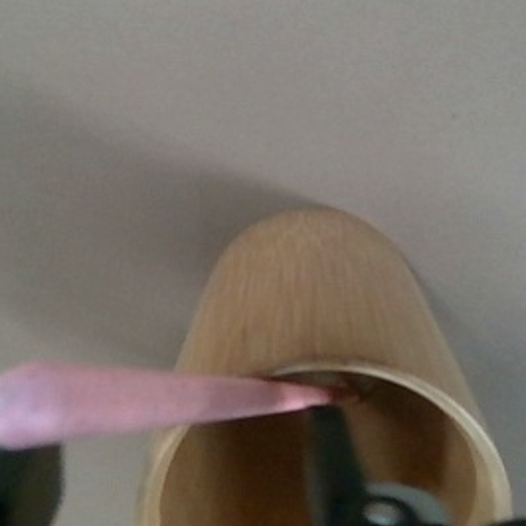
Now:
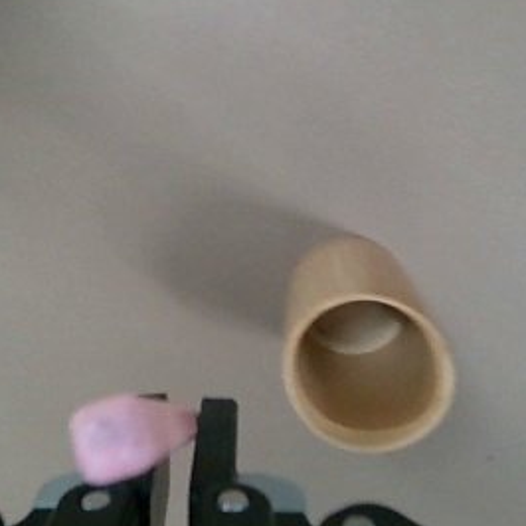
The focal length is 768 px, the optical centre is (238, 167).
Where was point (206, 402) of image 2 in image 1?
on the gripper
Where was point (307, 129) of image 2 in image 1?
[108, 42]
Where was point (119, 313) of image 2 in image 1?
out of view
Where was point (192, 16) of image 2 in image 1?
out of view
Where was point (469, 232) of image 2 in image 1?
[402, 202]
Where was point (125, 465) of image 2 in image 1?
on the gripper
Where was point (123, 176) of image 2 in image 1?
out of view
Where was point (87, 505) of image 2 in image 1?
on the gripper
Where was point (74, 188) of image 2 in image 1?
out of view
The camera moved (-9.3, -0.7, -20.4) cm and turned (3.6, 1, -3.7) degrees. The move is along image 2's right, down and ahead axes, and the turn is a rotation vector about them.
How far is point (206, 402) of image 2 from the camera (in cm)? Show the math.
Same point in image 1: it moves with the camera, so can't triangulate
Depth ≈ 16.2 cm
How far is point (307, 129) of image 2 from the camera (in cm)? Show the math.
Same point in image 1: (108, 42)
Lens distortion: small
With the camera's turn undone = (108, 42) rotated by (-3.6, -1, 3.7) degrees = (102, 82)
Shift in x = 102 - 307 = -205 px
Pixels from centre = 102 - 238 = -136 px
Depth = (focal length * move right - pixels from centre * move ahead) / shift = (768 * (-9.3) - (-136) * (-20.4)) / (-205) = (-7142.4 - 2774.4) / (-205) = -9916.8 / (-205) = 48.4 cm
